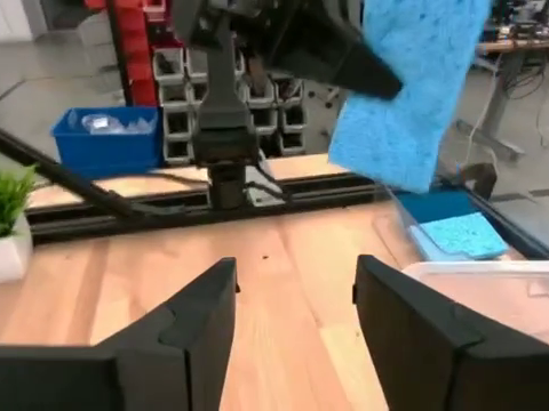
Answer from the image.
- Depth of the spot at pixel (319, 155) from the viewer? (in feet) Number only.
= 2.4
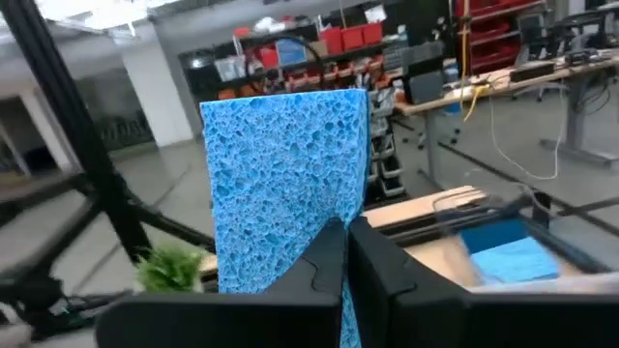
- Depth of the spot at pixel (424, 191) from the viewer? (in feet) Number only.
= 8.3
